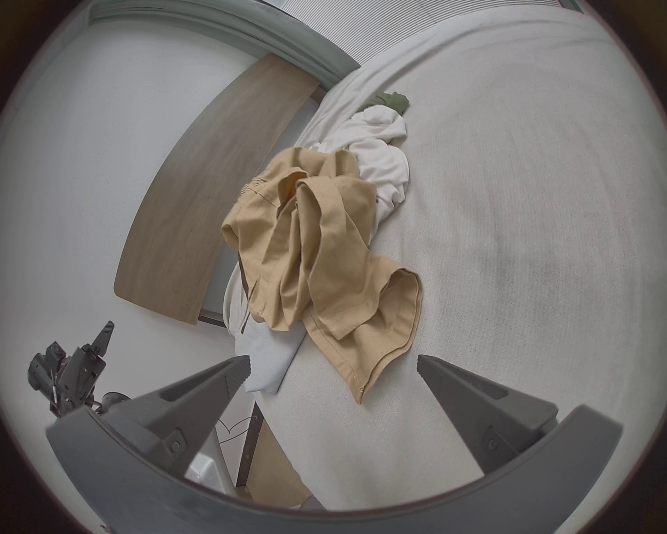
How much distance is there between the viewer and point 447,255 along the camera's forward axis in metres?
0.13

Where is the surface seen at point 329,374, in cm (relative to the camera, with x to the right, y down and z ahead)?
(-0.4, 11.7, 17.9)

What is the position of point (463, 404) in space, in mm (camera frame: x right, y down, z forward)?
(51, 53, 49)

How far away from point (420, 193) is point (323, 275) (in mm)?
136

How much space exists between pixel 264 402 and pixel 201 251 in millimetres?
622

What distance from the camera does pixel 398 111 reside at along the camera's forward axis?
9.29 inches

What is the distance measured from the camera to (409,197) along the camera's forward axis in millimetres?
184

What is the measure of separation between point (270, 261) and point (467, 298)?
19.6 centimetres

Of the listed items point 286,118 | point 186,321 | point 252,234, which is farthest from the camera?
point 286,118

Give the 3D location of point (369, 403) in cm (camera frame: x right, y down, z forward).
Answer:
(3.3, 12.0, 13.5)

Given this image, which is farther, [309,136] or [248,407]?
[248,407]

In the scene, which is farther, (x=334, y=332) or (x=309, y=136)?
(x=309, y=136)

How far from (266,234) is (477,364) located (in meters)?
0.25

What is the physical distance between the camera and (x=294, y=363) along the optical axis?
0.23 meters

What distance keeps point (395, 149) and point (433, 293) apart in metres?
0.19

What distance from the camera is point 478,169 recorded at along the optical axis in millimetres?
126

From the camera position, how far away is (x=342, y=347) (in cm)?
16.2

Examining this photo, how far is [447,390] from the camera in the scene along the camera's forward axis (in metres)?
0.06

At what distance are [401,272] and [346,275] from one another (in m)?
0.05

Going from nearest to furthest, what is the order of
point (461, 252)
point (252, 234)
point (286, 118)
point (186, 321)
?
1. point (461, 252)
2. point (252, 234)
3. point (186, 321)
4. point (286, 118)

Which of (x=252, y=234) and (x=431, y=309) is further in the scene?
(x=252, y=234)

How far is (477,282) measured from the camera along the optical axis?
0.358ft

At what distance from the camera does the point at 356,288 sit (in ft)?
0.52
